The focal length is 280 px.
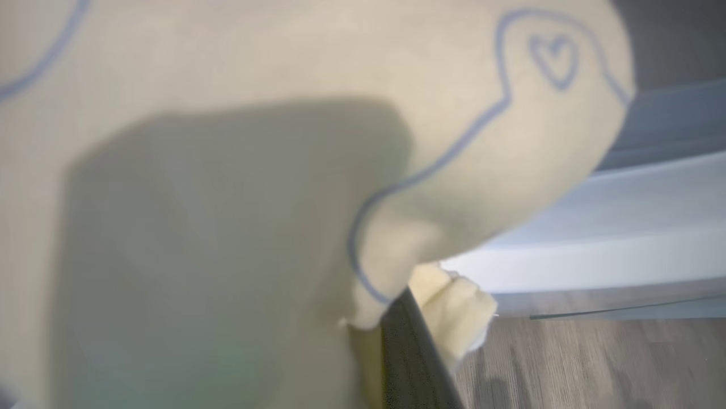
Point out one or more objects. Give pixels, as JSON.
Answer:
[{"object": "garment", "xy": [227, 170]}]

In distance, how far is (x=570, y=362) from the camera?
45.1cm

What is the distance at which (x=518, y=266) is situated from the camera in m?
0.120

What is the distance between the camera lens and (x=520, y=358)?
1.375ft
